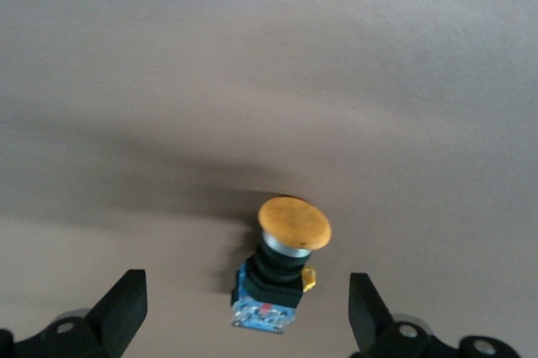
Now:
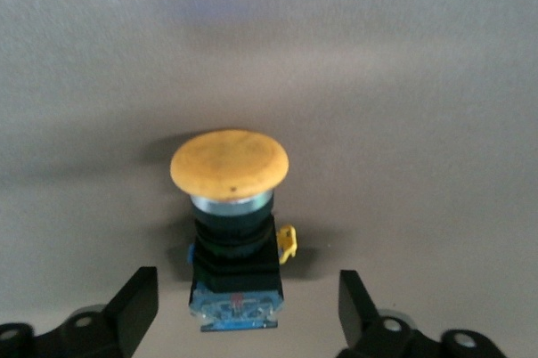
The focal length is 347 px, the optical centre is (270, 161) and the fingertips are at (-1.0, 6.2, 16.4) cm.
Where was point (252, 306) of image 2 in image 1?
[273, 315]
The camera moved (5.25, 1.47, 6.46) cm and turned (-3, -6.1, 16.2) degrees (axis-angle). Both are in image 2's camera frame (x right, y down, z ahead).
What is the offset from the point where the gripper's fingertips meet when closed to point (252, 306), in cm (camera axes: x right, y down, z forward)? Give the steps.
Match in image 1: (273, 315)
Lens distortion: small
Corrected for the turn = (273, 315) rotated by (3, 6.1, -16.2) degrees = (349, 284)
Disparity in x = 349 - 252 = 97 px
Pixels from centre = 349 - 270 = 79 px
Depth = (focal length * move right - pixels from centre * move ahead) / disparity = (347 * 5.25 - 79 * 6.46) / 97 = (1821.75 - 510.34) / 97 = 1311.41 / 97 = 13.5 cm
Right of the camera = (x - centre x) * depth / focal length = (252 - 270) * 13.5 / 347 = -0.7 cm
Down from the camera = (y - centre y) * depth / focal length = (306 - 161) * 13.5 / 347 = 5.6 cm
Offset = (right, down, depth) - fingertips = (-0.7, 5.6, 13.5) - (-1.0, 6.2, 16.4) = (0.3, -0.6, -2.9) cm
Between the fingers? maybe
